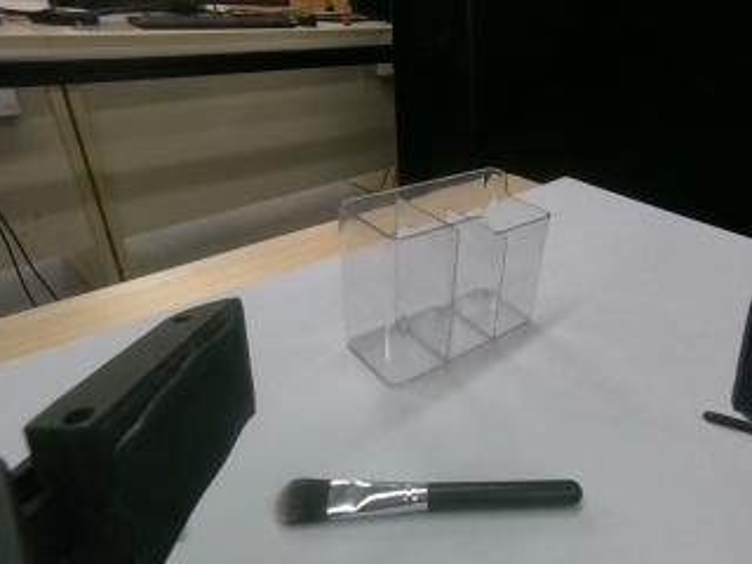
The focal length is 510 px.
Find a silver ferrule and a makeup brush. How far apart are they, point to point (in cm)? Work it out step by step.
Silver ferrule: at (356, 497), depth ~ 24.1 cm
Makeup brush: at (316, 499), depth ~ 23.7 cm
Difference across the image ~ 1.8 cm
Depth difference = 24.1 - 23.7 = 0.4 cm
Total distance = sqrt(difference across the image**2 + depth difference**2) = sqrt(1.8**2 + 0.4**2) = 1.8 cm
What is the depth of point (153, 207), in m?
1.362
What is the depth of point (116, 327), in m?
0.341
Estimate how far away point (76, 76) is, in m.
0.824
